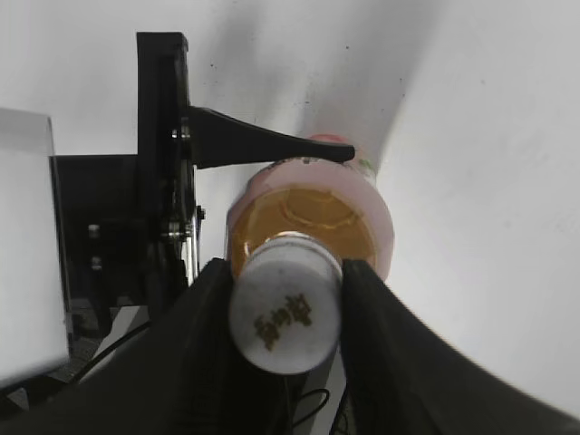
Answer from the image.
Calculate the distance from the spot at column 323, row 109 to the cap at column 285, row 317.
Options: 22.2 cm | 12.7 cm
22.2 cm
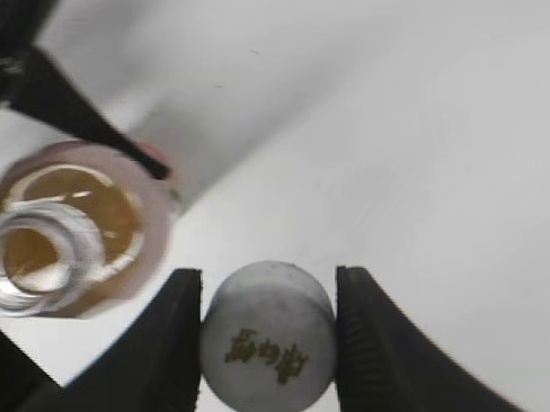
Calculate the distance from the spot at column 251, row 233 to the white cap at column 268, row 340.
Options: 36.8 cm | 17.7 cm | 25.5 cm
25.5 cm
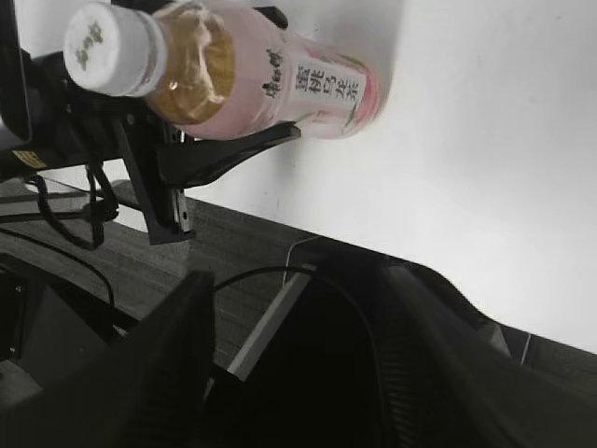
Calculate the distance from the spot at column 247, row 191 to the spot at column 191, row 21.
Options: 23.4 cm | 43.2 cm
23.4 cm
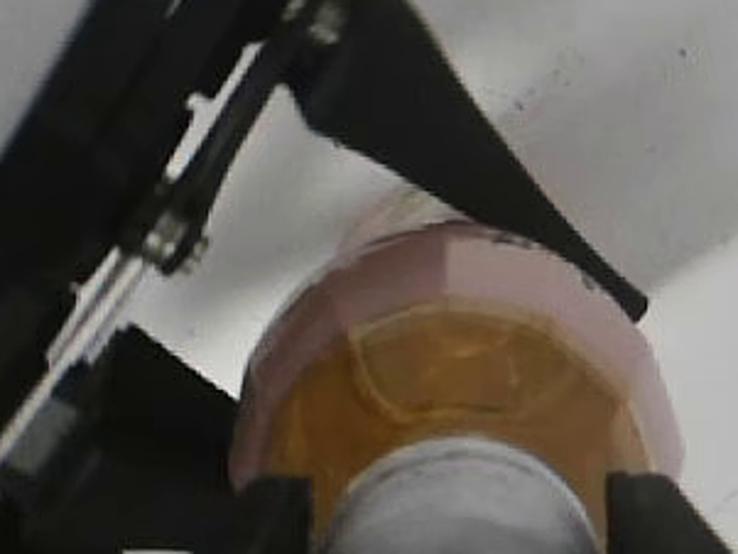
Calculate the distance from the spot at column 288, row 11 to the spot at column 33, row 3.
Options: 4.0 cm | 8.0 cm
8.0 cm
